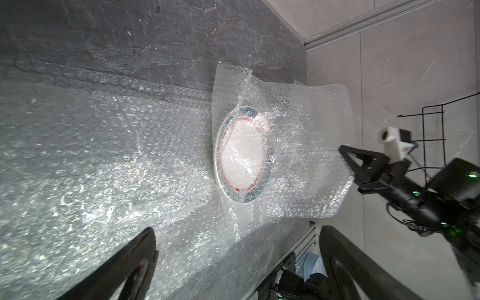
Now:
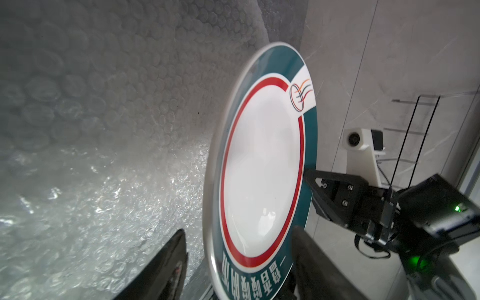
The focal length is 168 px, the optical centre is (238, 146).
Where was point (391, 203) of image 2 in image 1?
moved
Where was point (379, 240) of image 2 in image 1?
moved
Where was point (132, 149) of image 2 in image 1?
[203, 156]
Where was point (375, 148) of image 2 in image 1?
moved
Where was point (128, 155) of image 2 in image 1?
[202, 159]
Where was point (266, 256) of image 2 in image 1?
moved
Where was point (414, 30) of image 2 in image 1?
[397, 60]
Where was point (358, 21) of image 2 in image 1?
[349, 65]
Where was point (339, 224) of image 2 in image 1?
moved
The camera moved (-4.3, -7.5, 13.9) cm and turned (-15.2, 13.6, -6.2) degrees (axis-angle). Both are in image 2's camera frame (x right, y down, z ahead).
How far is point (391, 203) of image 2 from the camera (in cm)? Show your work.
In image 1: it moved, so can't triangulate
Estimated depth ~ 19.9 cm
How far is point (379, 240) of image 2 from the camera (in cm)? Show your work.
In image 1: it moved, so can't triangulate
Estimated depth ~ 19.0 cm
